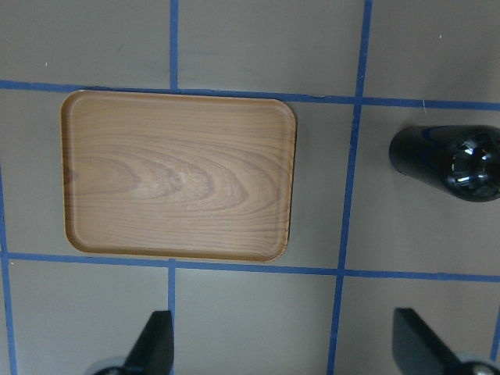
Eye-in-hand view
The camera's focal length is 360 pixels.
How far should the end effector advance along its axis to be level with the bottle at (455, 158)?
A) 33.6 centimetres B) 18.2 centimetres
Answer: B)
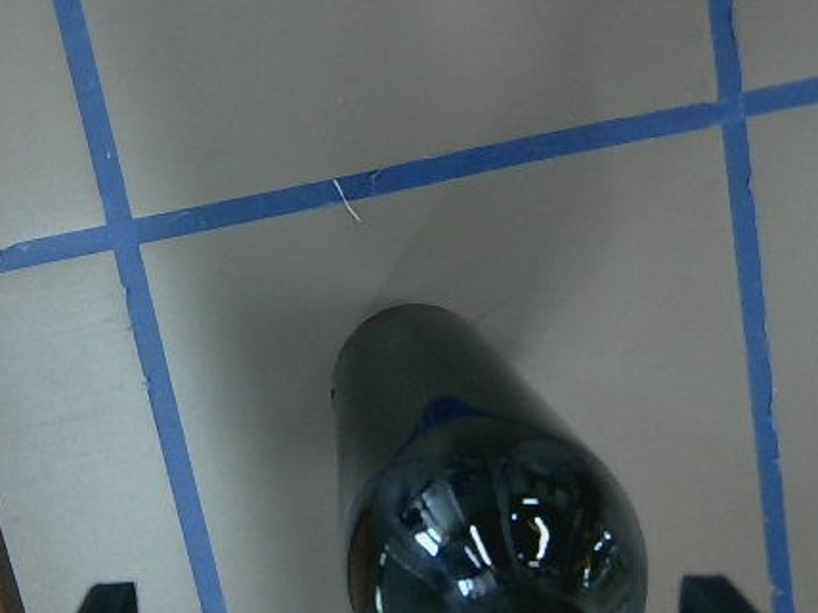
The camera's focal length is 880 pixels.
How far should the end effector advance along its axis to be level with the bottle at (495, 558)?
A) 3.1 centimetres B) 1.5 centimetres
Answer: B)
